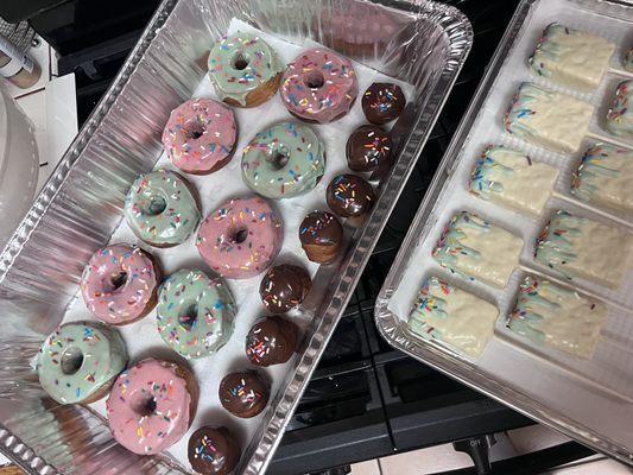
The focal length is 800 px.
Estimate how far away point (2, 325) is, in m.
0.77
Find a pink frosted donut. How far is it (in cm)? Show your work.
Pixel: (151, 406)
Opposite edges: (122, 445), (181, 366)
Apparent size = sqrt((181 - 122)**2 + (445 - 366)**2) = 99 px
Real size ~ 9.2 cm
Depth = focal length * real size / apparent size = 800 * 9.2 / 99 = 74.3 cm
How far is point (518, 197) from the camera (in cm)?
72.9
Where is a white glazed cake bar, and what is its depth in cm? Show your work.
Pixel: (557, 317)
Opposite edges: (517, 299), (599, 335)
Apparent size = sqrt((599 - 517)**2 + (335 - 299)**2) = 90 px
Real size ~ 7.8 cm
Depth = focal length * real size / apparent size = 800 * 7.8 / 90 = 69.3 cm
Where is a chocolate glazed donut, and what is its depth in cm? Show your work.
Pixel: (321, 236)
Opposite edges: (318, 211), (324, 263)
Apparent size = sqrt((324 - 318)**2 + (263 - 211)**2) = 52 px
Real size ~ 4.9 cm
Depth = focal length * real size / apparent size = 800 * 4.9 / 52 = 75.4 cm
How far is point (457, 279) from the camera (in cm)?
74.2
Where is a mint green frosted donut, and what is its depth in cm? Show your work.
Pixel: (80, 361)
Opposite edges: (40, 384), (120, 337)
Apparent size = sqrt((120 - 40)**2 + (384 - 337)**2) = 93 px
Real size ~ 8.9 cm
Depth = focal length * real size / apparent size = 800 * 8.9 / 93 = 76.6 cm
